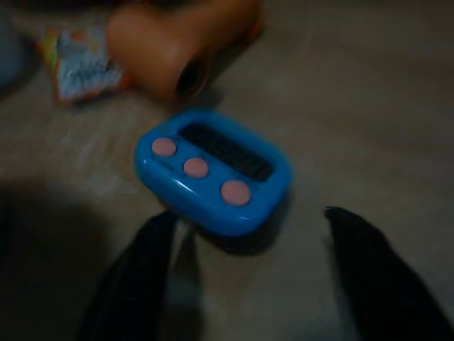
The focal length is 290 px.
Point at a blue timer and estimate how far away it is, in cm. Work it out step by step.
Location: (213, 170)
Edges: (147, 133), (274, 208)
Size in pixels = sqrt((274 - 147)^2 + (208 - 133)^2) = 147 px
True size ≈ 6.4 cm
Distance = focal length * true size / size in pixels = 290 * 6.4 / 147 = 12.6 cm
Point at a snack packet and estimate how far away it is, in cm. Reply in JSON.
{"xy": [75, 61], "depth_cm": 17.0}
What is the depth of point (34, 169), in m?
0.145
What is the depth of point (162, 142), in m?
0.124
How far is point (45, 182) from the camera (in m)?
0.140
